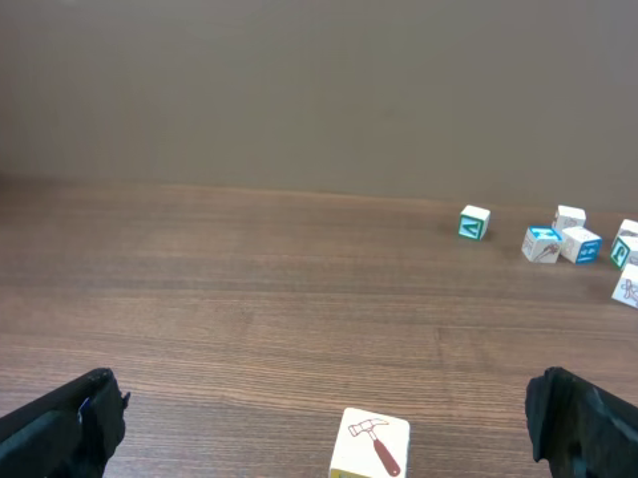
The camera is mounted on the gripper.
Question: Find the gripper displacement, left-right and up-down in the camera view, that aligns it with the cream cube near column 362, row 458.
[A] 0.013 m right; 0.079 m up
[B] 0.013 m right; 0.079 m down
Answer: [B] 0.013 m right; 0.079 m down

Question: What is the projected distance from the fingertips to the cream cube near column 362, row 458 along the approach direction?
[A] 0.087 m
[B] 0.043 m
[C] 0.021 m
Answer: [B] 0.043 m

